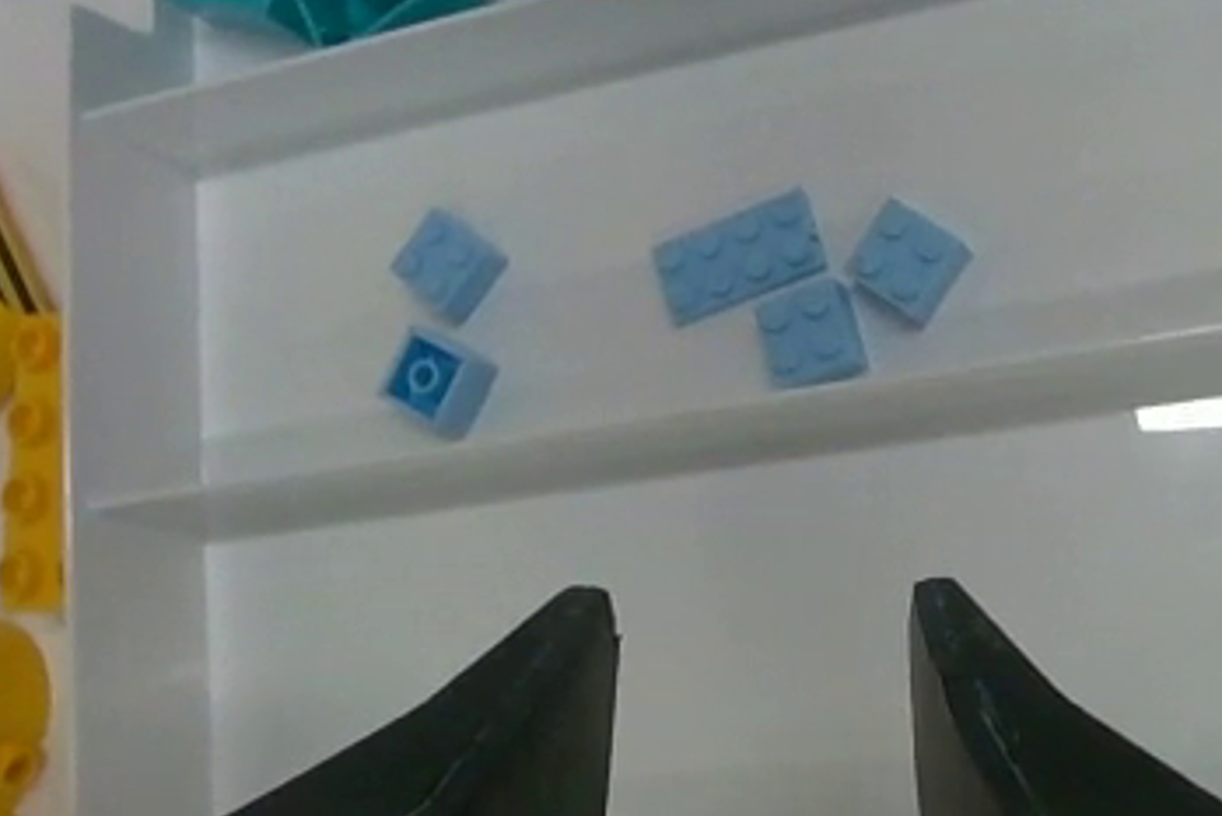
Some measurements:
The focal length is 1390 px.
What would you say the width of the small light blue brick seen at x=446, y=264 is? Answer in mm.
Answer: 18 millimetres
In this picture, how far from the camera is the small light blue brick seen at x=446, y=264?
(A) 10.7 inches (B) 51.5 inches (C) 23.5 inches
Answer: (A) 10.7 inches
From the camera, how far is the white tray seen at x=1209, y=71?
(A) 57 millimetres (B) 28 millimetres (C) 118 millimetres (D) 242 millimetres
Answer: (D) 242 millimetres
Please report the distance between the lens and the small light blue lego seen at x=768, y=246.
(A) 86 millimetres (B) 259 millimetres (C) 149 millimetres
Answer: (B) 259 millimetres
